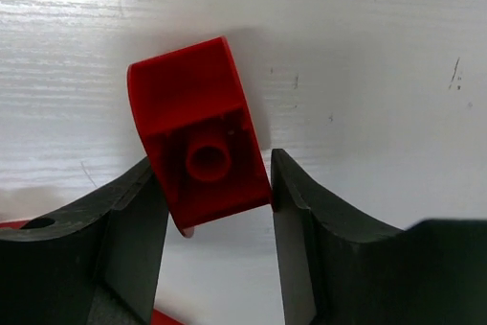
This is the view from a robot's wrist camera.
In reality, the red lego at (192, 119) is 1.3 in wide.
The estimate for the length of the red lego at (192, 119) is 2.2 in.
